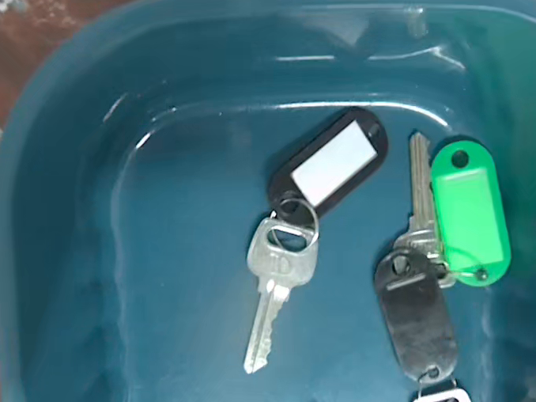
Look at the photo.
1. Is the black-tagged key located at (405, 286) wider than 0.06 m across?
No
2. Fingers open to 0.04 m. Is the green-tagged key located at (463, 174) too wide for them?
No
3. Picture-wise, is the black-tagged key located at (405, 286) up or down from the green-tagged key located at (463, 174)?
Down
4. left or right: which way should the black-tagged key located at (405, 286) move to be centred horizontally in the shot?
Left
